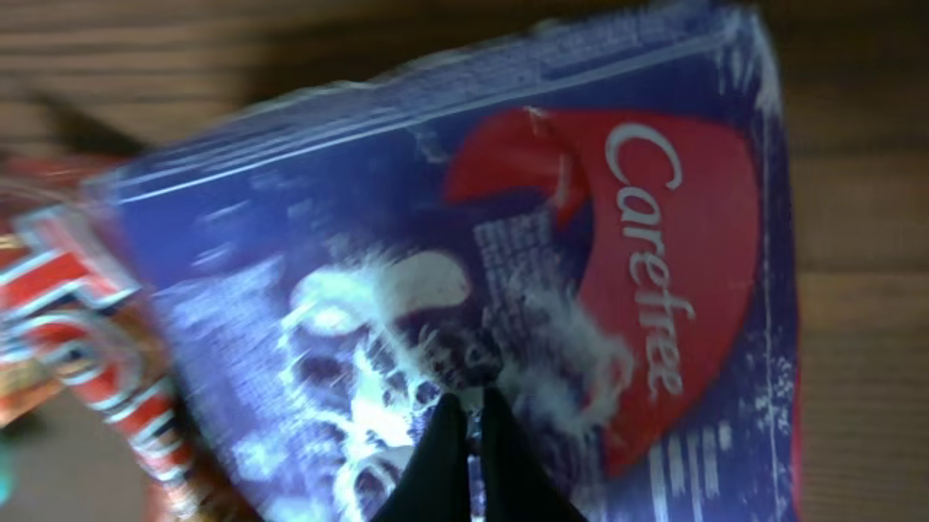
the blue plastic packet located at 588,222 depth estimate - 87 millimetres.
